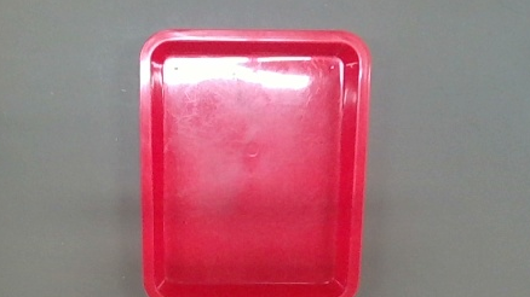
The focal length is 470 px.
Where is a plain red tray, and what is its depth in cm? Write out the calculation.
Location: (253, 167)
Edges: (141, 169), (366, 170)
Span in pixels = sqrt((366 - 141)**2 + (170 - 169)**2) = 225 px
Actual span ~ 26.5 cm
Distance from the camera = focal length * actual span / span in pixels = 470 * 26.5 / 225 = 55.4 cm
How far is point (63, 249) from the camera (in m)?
0.598
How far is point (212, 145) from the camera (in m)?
0.575
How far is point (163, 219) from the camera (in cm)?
58.8
